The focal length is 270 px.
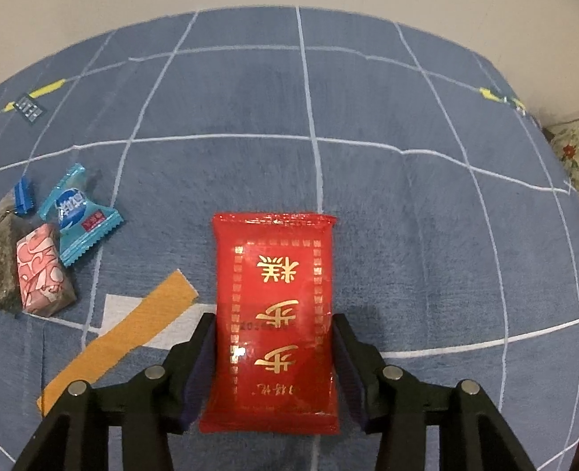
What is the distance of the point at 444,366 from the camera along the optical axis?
0.117m

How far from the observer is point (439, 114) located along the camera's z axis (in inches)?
7.59

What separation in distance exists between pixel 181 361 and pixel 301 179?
11.5 cm

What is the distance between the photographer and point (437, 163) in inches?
6.64

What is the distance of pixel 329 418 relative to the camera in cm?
9.6

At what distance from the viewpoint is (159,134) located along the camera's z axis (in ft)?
0.540

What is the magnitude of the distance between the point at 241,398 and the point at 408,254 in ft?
0.364

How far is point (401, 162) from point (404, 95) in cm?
8.1

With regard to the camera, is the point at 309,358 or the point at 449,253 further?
the point at 449,253

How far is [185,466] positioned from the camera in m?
0.092

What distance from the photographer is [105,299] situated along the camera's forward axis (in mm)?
121

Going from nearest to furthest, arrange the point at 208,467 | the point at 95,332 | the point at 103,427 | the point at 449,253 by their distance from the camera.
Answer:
1. the point at 103,427
2. the point at 208,467
3. the point at 95,332
4. the point at 449,253

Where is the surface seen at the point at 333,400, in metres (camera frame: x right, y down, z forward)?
(0.019, 0.069, 0.100)

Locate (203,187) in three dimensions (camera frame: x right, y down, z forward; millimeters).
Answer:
(-49, -28, 150)

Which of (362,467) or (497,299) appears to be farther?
(497,299)

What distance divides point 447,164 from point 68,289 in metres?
0.254

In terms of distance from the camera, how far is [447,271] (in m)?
0.138

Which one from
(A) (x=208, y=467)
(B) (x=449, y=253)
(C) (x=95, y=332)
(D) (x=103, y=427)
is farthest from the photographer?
(B) (x=449, y=253)

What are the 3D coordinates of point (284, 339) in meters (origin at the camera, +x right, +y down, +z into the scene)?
(-0.002, 0.043, 0.108)

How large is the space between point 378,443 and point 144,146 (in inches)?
8.88

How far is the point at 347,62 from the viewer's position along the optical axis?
0.686 ft

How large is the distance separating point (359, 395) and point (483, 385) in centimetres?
11.1
